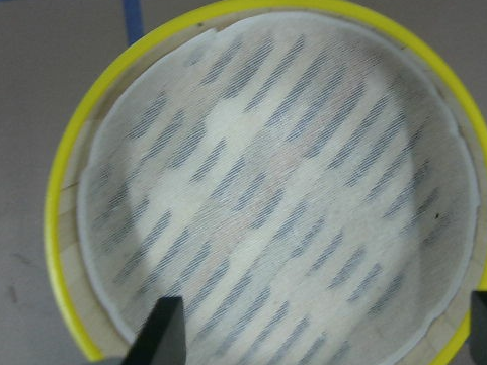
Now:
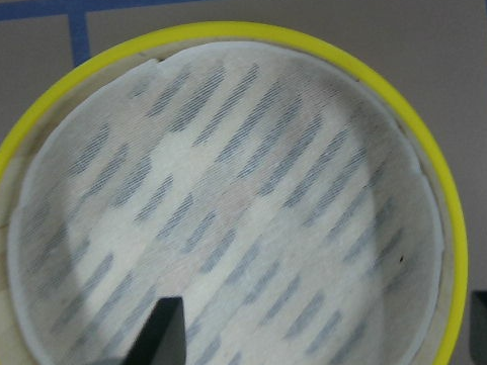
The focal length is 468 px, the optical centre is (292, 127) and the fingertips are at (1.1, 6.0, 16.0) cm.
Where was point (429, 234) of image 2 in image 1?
[465, 192]
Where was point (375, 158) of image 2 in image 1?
[414, 122]
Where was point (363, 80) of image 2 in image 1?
[410, 47]
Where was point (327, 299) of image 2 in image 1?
[368, 253]
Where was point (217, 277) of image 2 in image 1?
[267, 232]
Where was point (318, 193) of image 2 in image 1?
[360, 155]
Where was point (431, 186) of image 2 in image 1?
[468, 147]
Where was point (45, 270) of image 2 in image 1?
[108, 226]
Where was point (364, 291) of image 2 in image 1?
[403, 245]
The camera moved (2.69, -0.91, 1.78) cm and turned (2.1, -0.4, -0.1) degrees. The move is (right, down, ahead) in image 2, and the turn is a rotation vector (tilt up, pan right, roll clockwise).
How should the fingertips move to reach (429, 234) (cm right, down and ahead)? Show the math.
Same point in image 1: (465, 192)
Lens distortion: small
Corrected for the turn = (465, 192) rotated by (-2.1, 0.4, 0.1) degrees = (470, 210)
Shift in x = 470 − 429 = 41 px
Pixels from centre = 470 − 292 = 178 px
Depth = (focal length × move right − pixels from centre × move ahead) / shift = (468 × 2.69 − 178 × 1.78) / 41 = (1258.92 − 316.84) / 41 = 942.08 / 41 = 23.0 cm
Right of the camera = (x − centre x) × depth / focal length = (429 − 292) × 23.0 / 468 = 6.7 cm
Down from the camera = (y − centre y) × depth / focal length = (234 − 127) × 23.0 / 468 = 5.3 cm
From the fingertips = (right, down, depth) − fingertips = (6.7, 5.3, 23.0) − (1.1, 6.0, 16.0) = (5.6, -0.7, 7.0) cm
Would the fingertips close on that exact spot? no
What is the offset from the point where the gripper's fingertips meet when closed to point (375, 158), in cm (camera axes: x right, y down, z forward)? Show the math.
Same point in image 1: (414, 122)
Lens distortion: small
Corrected for the turn = (414, 122) rotated by (-2.1, 0.4, 0.1) degrees = (418, 139)
Shift in x = 418 − 375 = 43 px
Pixels from centre = 418 − 292 = 126 px
Depth = (focal length × move right − pixels from centre × move ahead) / shift = (468 × 2.69 − 126 × 1.78) / 43 = (1258.92 − 224.28) / 43 = 1034.64 / 43 = 24.1 cm
Right of the camera = (x − centre x) × depth / focal length = (375 − 292) × 24.1 / 468 = 4.3 cm
Down from the camera = (y − centre y) × depth / focal length = (158 − 127) × 24.1 / 468 = 1.6 cm
From the fingertips = (right, down, depth) − fingertips = (4.3, 1.6, 24.1) − (1.1, 6.0, 16.0) = (3.2, -4.4, 8.1) cm
Would the fingertips close on that exact spot? no
